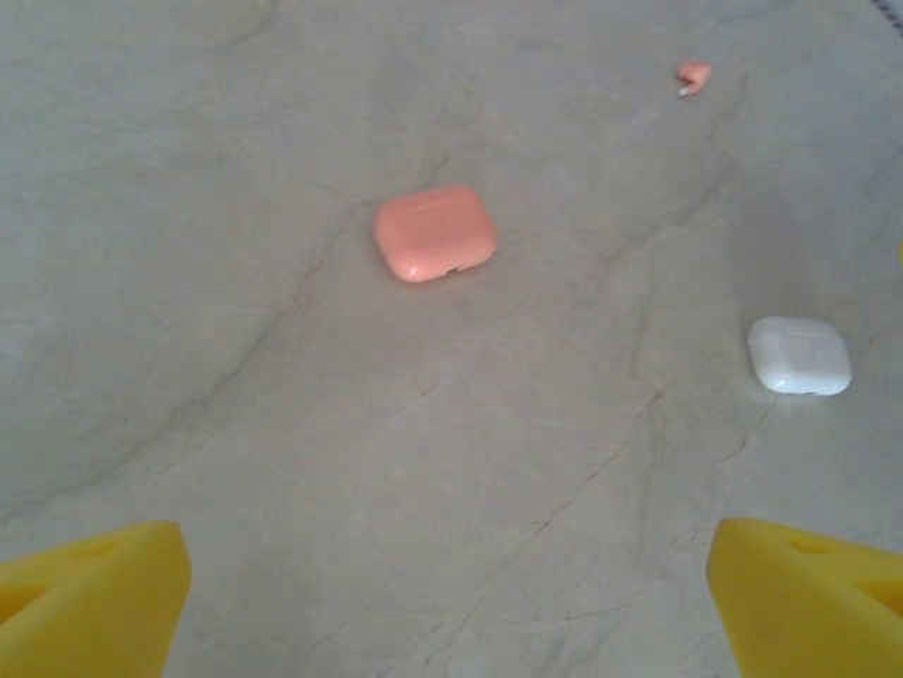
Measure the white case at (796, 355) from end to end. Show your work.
Actual size ≈ 5.6 cm
Edge pixels: (750, 354), (846, 357)
Size in pixels = √((846 − 750)² + (357 − 354)²) = 96 px
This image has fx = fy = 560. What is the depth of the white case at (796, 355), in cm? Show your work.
Depth = focal length × actual size / size in pixels = 560 × 5.6 / 96 = 32.7 cm
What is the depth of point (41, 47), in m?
0.271
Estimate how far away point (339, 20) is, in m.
0.333
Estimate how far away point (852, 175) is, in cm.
41.8
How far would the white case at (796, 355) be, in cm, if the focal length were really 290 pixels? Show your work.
Depth = focal length × actual size / size in pixels = 290 × 5.6 / 96 = 16.9 cm
